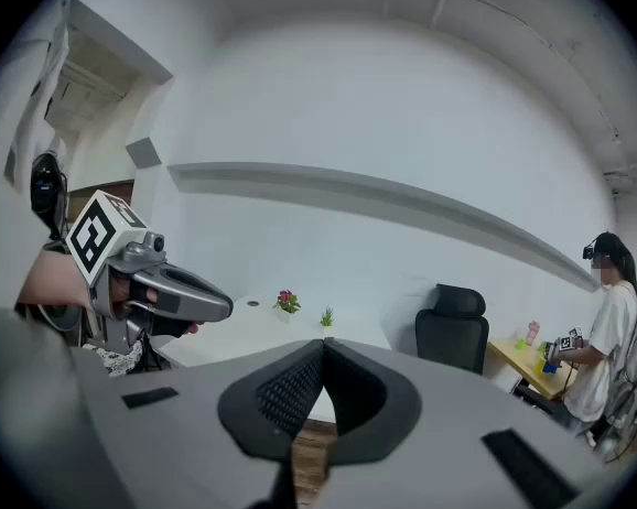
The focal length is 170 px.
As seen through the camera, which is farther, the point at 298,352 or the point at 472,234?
the point at 472,234

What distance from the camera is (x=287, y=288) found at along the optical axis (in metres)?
0.906

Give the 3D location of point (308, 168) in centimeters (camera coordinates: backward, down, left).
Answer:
(-69.4, -38.4, 4.7)

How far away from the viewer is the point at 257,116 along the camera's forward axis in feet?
2.219

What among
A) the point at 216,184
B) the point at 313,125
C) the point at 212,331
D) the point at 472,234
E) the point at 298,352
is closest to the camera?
the point at 298,352

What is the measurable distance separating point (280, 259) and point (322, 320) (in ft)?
1.298

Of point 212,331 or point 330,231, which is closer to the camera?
point 212,331

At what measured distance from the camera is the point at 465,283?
2.544 ft

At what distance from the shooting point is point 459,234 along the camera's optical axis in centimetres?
75.5

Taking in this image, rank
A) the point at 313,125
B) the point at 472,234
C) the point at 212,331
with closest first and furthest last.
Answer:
1. the point at 212,331
2. the point at 313,125
3. the point at 472,234

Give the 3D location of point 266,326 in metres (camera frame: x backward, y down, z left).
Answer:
(-0.675, 0.314, 0.229)

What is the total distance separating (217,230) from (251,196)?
30.2 centimetres

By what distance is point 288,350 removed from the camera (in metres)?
0.090

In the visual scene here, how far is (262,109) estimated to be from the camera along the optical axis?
0.670m

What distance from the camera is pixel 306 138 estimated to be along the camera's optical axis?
2.173 feet

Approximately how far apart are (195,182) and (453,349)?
178.7 centimetres

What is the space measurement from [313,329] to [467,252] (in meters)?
0.945

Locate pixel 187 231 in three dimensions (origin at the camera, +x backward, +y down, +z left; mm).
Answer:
(-954, -155, 874)

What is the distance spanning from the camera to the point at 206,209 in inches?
36.20

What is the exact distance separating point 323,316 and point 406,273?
491 mm

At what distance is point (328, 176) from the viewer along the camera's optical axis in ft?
2.486

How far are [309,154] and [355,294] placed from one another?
72.2cm
